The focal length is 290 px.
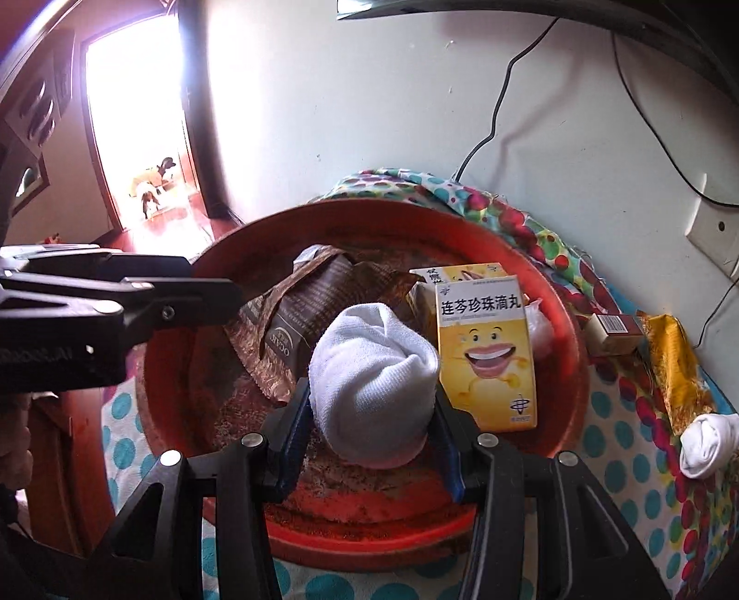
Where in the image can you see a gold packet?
[674,369]

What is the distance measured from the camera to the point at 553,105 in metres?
0.216

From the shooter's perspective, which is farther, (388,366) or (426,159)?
(426,159)

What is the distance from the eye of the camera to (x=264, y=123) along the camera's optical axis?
30.03 inches

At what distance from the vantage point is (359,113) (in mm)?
463

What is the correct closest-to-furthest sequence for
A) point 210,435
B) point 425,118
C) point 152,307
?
point 152,307 → point 210,435 → point 425,118

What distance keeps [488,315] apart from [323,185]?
0.663 meters

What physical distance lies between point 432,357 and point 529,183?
13.58 inches

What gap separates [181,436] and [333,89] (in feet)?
2.151

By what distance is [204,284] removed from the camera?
9.8 centimetres

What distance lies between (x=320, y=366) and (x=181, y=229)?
2300 millimetres

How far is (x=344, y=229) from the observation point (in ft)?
1.028

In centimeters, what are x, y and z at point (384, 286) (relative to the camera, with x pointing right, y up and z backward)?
(1.0, 1.8, -18.5)

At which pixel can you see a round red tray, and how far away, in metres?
(559,348), 0.173 metres

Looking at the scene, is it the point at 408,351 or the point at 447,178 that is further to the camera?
the point at 447,178

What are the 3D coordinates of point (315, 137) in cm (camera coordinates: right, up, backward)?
(-13.3, 44.2, -60.5)

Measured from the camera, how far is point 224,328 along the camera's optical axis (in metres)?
0.210

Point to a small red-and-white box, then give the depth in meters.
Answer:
(609, 332), 0.174 meters

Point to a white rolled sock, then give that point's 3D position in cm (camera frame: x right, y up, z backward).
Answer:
[369, 382], at (0.0, -2.0, -8.1)

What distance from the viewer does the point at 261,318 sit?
17.4cm

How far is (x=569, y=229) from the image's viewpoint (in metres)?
0.288
